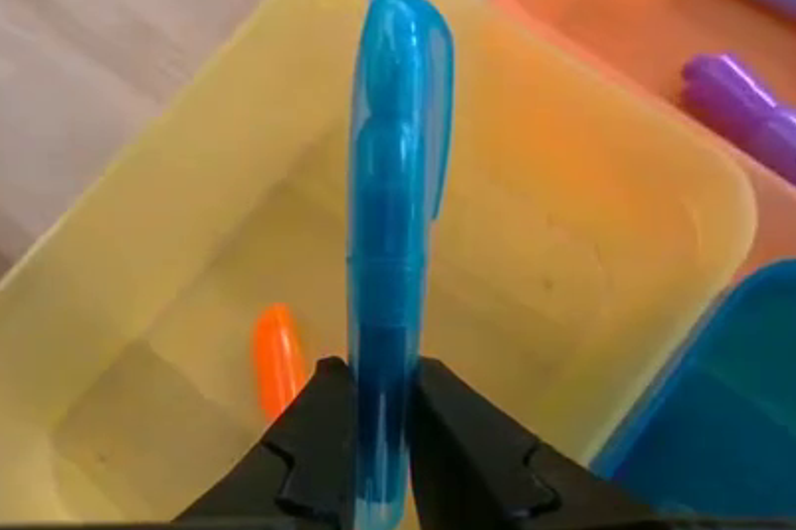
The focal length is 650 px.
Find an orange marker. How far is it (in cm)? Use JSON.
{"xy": [276, 341], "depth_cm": 20.3}
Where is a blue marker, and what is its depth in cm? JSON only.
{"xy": [402, 89], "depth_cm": 8.9}
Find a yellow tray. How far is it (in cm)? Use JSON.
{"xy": [78, 414], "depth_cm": 20.7}
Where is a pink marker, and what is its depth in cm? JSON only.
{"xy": [729, 99], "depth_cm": 19.8}
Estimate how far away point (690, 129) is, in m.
0.15
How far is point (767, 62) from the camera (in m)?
0.21
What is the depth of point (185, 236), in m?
0.21
